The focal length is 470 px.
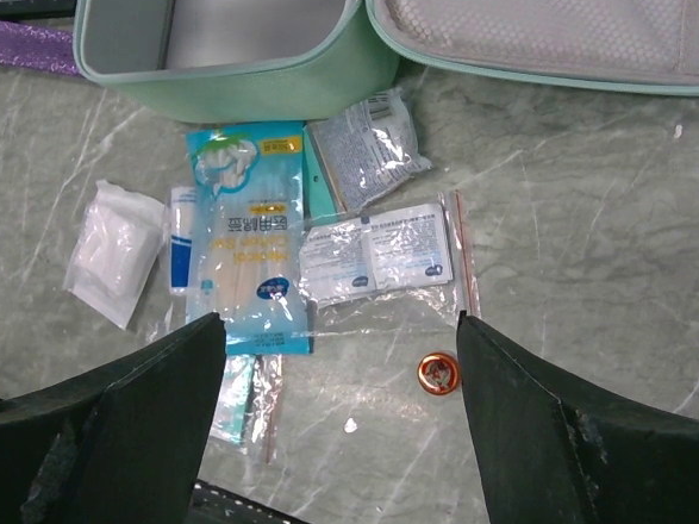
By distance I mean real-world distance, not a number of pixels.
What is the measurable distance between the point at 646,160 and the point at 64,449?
0.971ft

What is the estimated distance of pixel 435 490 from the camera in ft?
0.942

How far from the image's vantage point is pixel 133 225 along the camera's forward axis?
395 millimetres

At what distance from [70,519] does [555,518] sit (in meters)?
0.075

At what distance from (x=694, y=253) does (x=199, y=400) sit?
0.260 m

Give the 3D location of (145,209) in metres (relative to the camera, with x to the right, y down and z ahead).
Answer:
(-0.176, -0.046, 0.406)

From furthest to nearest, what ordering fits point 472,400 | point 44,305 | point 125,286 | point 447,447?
point 44,305
point 125,286
point 447,447
point 472,400

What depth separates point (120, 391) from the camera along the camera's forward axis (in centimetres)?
8.5

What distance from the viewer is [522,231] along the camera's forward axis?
0.927ft

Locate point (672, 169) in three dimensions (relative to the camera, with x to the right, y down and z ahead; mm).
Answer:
(179, -51, 254)

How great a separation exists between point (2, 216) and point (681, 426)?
23.50 inches

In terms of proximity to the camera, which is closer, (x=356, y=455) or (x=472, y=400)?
(x=472, y=400)

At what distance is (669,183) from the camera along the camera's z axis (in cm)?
25.4

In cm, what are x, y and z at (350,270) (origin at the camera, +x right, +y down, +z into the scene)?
(0.1, 0.6, 30.9)

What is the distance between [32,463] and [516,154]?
28.5 centimetres

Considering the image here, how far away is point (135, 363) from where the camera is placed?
3.90 inches

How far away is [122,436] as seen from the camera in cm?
8.4

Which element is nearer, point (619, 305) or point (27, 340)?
point (619, 305)

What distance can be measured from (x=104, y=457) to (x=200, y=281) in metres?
0.273

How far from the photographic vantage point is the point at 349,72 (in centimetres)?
28.4

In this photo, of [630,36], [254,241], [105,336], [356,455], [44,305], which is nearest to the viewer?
[630,36]

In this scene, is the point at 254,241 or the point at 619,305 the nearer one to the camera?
the point at 619,305

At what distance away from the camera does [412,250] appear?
0.982 feet
